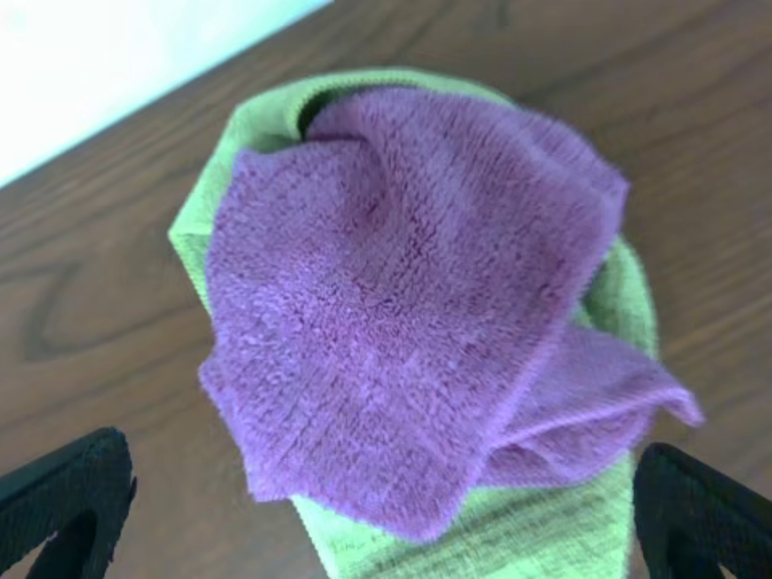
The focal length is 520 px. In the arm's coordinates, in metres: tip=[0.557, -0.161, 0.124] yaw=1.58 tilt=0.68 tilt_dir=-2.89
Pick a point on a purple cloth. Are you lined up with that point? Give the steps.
Purple cloth: pixel (409, 383)
Where the gripper would land if it went straight down: (430, 446)
Gap right in the image ≈ -0.007 m
Gap up in the image ≈ 0.021 m
Image right, in the arm's axes = (cos(yaw), sin(yaw)) = (cos(1.58), sin(1.58)) = (-0.009, 1.000)
Image up, in the arm's axes = (-sin(yaw), cos(yaw)) = (-1.000, -0.009)
Move = gap right × image right + gap up × image up = -0.007 × (-0.009, 1.000) + 0.021 × (-1.000, -0.009) = (-0.021, -0.007) m
Goal = tip + move = (0.557, -0.161) + (-0.021, -0.007) = (0.536, -0.168) m
Length of the move = √((-0.021)² + (-0.007)²) = 0.022 m
Lined up (within 0.02 m)? 0.022 ≥ 0.02, so no
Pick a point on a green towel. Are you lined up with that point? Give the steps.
Green towel: pixel (552, 531)
Where the gripper would land if it went straight down: (430, 446)
Gap right in the image ≈ 0.041 m
Gap up in the image ≈ -0.031 m
Image right, in the arm's axes = (cos(yaw), sin(yaw)) = (cos(1.58), sin(1.58)) = (-0.009, 1.000)
Image up, in the arm's axes = (-sin(yaw), cos(yaw)) = (-1.000, -0.009)
Move = gap right × image right + gap up × image up = 0.041 × (-0.009, 1.000) + (-0.031) × (-1.000, -0.009) = (0.031, 0.041) m
Goal = tip + move = (0.557, -0.161) + (0.031, 0.041) = (0.588, -0.120) m
Length of the move = √(0.031² + 0.041²) = 0.051 m
Lined up (within 0.02 m)? 0.051 ≥ 0.02, so no
